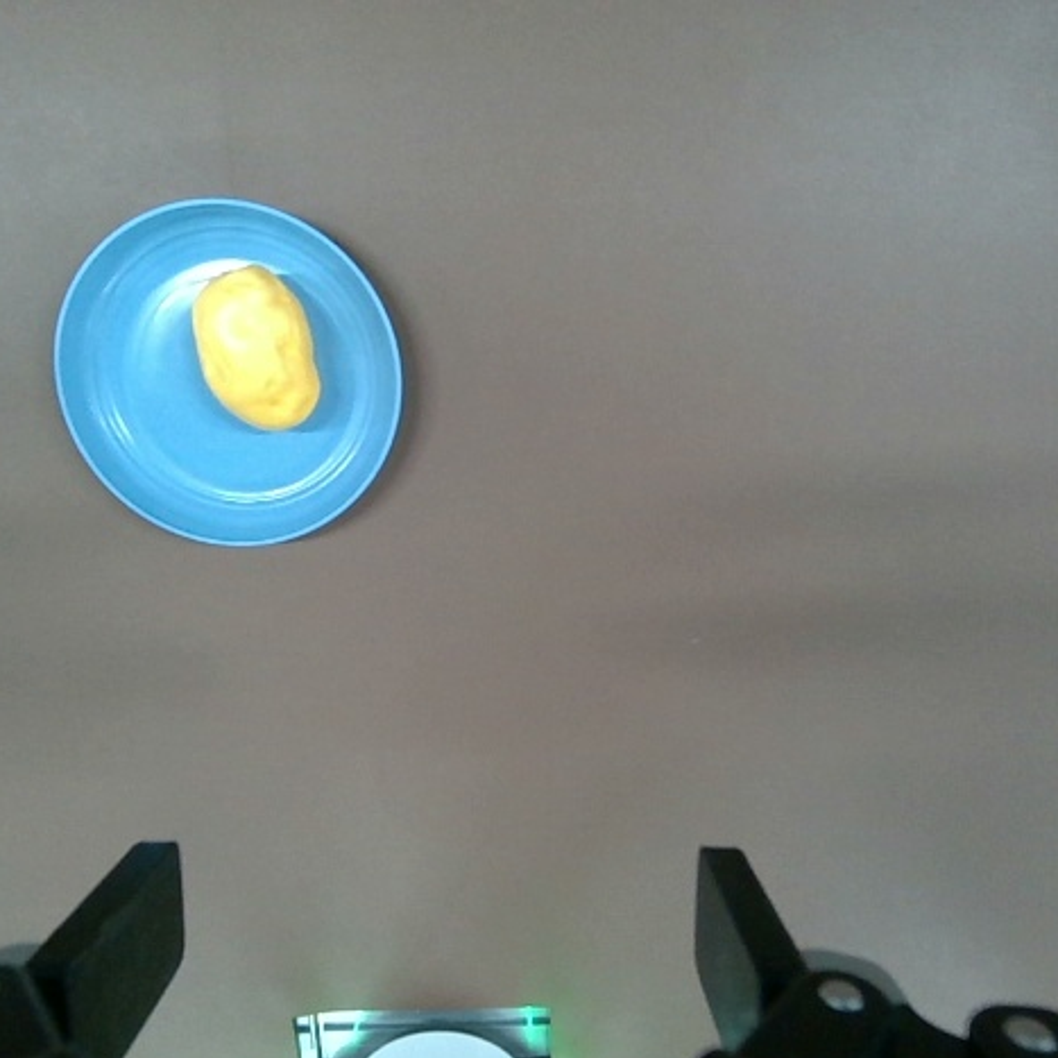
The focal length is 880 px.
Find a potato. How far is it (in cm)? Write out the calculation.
Location: (252, 327)
Edge pixels: (236, 270), (276, 429)
Apparent span = √((276 - 236)² + (429 - 270)²) = 164 px
Actual span ≈ 8.8 cm
Distance = focal length × actual span / apparent span = 880 × 8.8 / 164 = 47.2 cm
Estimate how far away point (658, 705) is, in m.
0.600
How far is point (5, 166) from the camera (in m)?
0.493
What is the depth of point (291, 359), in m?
0.484
